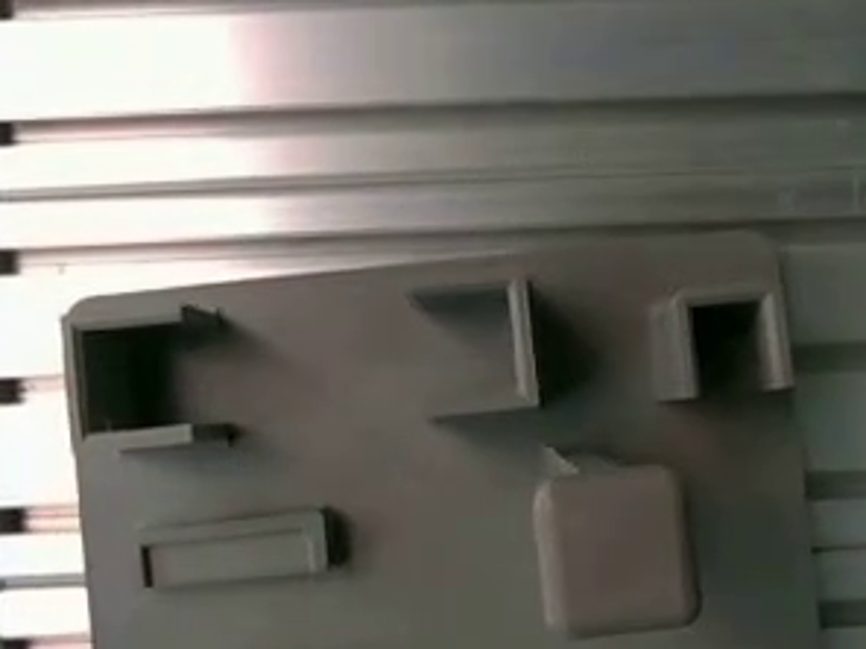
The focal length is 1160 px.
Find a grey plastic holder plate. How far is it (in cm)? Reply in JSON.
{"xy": [443, 521], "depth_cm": 34.6}
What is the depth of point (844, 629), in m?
0.356
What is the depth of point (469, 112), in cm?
35.8
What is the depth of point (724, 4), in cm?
36.0
